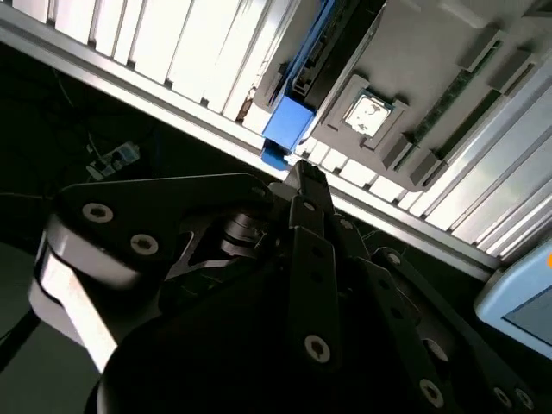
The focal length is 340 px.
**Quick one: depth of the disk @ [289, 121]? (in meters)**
0.191 meters

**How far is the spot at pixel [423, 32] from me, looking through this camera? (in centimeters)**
29.5 centimeters

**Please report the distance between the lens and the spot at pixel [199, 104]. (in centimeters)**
35.2 centimeters

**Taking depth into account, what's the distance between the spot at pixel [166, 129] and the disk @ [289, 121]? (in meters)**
1.157 meters

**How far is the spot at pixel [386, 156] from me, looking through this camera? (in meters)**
0.351 meters

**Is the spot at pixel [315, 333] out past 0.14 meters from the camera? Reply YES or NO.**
NO

